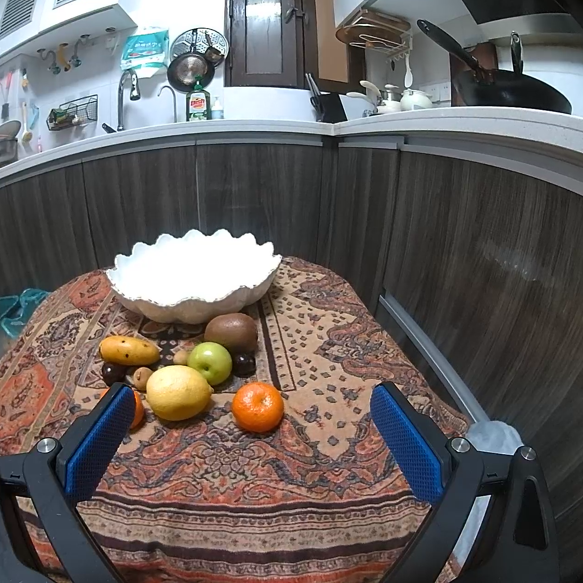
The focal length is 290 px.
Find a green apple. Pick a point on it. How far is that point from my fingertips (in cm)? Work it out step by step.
Where the fingertips would meet: pixel (255, 379), depth ≈ 12.9 cm
Green apple: pixel (211, 358), depth ≈ 28.7 cm
Ahead = object depth − fingertip depth = 28.7 − 12.9 = 15.8 cm
Right of the fingertips ≈ -4.4 cm
Down from the fingertips ≈ 2.3 cm
Straight-line distance = √(ahead² + right² + down²) = √(15.8² + (-4.4)² + 2.3²) = 16.6 cm
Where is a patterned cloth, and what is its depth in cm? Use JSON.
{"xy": [198, 498], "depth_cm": 18.5}
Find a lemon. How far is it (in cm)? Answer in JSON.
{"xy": [177, 392], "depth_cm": 23.6}
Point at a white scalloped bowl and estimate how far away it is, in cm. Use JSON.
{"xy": [195, 277], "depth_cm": 52.3}
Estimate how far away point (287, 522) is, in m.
0.165
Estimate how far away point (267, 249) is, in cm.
50.0
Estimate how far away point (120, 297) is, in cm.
37.2
